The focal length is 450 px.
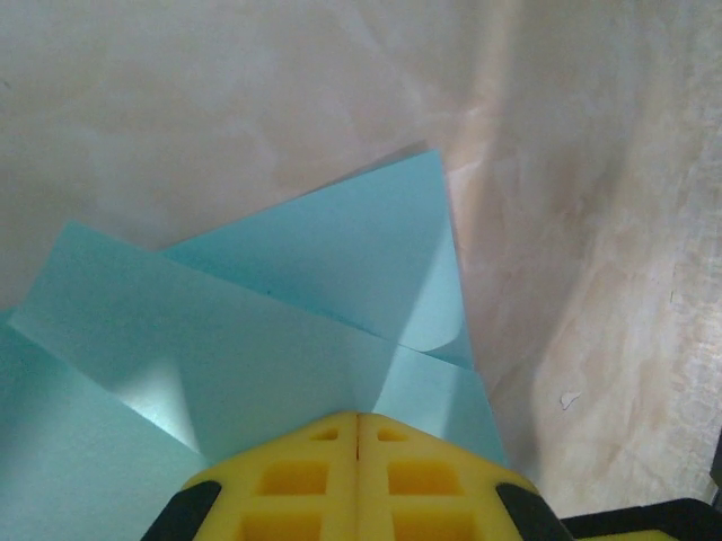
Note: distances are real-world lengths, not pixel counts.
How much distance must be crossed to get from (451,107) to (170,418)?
88mm

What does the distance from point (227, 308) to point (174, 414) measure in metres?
0.018

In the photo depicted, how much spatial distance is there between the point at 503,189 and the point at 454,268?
2.9cm

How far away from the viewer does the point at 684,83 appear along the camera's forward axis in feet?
0.670

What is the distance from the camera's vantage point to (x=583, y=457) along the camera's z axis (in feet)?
0.590

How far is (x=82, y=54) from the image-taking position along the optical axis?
2.26 inches

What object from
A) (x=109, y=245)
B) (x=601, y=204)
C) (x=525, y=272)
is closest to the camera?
(x=109, y=245)

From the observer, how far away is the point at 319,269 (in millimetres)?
85

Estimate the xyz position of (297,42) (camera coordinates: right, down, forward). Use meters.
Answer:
(-0.010, -0.040, 0.077)

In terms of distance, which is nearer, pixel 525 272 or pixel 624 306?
pixel 525 272

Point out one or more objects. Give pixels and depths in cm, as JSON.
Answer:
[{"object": "paper", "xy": [283, 327], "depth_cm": 7.9}]

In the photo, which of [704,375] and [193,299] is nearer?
[193,299]

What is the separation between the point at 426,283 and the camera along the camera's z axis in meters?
0.105

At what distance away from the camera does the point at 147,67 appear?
2.46 inches

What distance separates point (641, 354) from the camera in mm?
210

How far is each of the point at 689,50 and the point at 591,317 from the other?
14.1 centimetres

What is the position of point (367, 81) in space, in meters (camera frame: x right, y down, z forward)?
(0.003, -0.038, 0.088)

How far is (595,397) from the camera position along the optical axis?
180 mm
